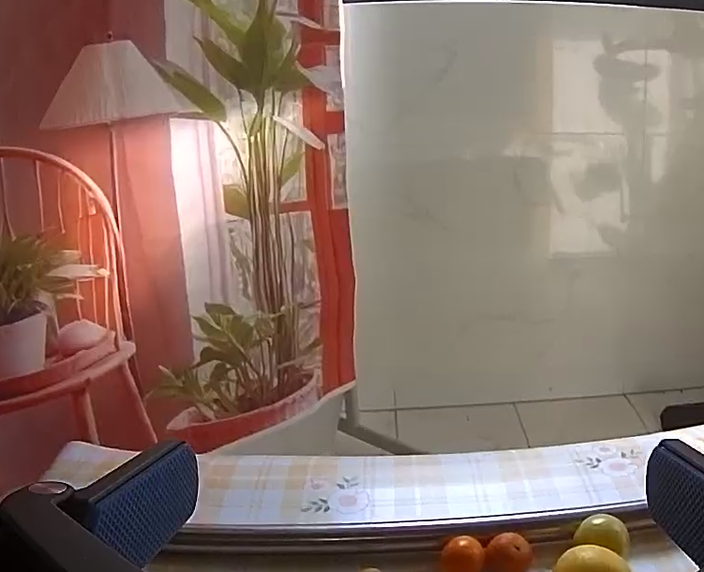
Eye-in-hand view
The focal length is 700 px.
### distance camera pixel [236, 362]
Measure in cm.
about 127.4 cm

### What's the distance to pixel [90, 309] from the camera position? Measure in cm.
about 104.8 cm

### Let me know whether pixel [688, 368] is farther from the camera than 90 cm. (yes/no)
yes

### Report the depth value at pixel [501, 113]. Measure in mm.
about 1526 mm

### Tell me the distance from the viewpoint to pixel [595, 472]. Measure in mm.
about 653 mm

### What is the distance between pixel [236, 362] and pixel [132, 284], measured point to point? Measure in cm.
about 26.7 cm

